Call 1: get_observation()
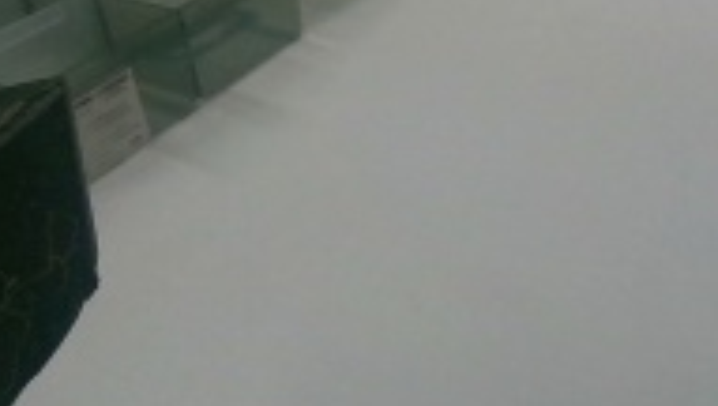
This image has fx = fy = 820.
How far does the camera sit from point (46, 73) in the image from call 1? 31.0 centimetres
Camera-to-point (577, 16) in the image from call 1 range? 33.5 centimetres
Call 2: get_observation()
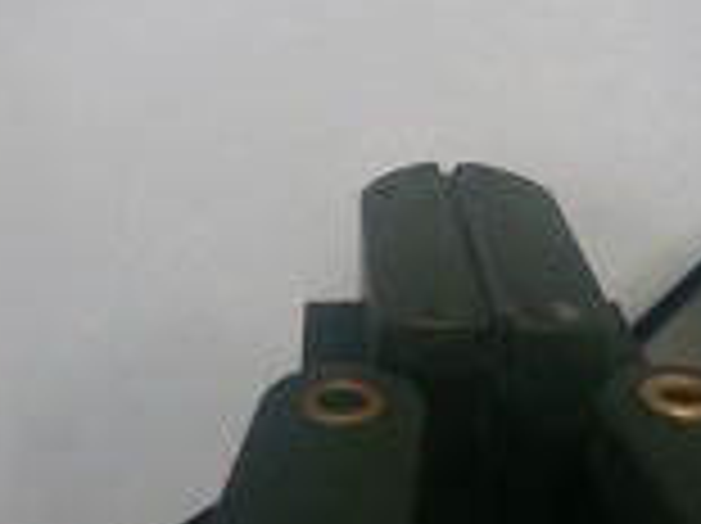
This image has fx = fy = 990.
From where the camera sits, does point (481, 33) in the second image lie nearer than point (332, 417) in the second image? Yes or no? no
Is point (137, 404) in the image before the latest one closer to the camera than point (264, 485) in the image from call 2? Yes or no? no
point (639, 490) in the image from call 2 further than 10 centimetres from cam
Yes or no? no
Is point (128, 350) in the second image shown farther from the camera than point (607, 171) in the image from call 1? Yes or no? no
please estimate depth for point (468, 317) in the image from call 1 21.5 centimetres
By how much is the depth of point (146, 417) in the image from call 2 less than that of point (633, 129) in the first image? 14.2 centimetres
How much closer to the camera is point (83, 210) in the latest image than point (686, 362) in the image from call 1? 5.0 centimetres
